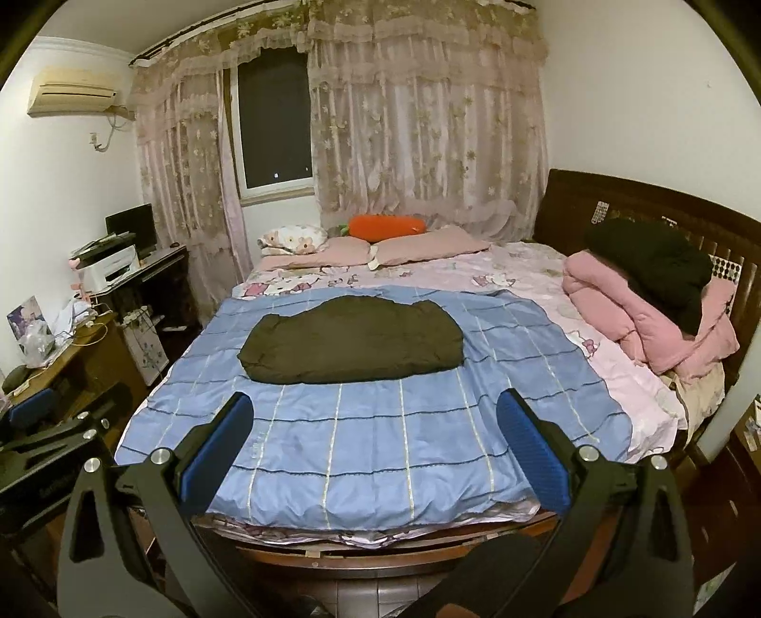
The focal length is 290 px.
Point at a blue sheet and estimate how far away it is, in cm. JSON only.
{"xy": [410, 451], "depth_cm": 53.1}
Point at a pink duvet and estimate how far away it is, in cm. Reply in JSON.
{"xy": [598, 290], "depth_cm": 86.2}
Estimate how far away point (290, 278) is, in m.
1.51
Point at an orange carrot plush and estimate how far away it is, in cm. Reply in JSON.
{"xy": [374, 228], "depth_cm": 180.6}
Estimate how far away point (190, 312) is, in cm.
197.4
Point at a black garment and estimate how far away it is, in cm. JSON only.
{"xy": [350, 337], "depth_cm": 79.4}
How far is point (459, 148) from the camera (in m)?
1.69
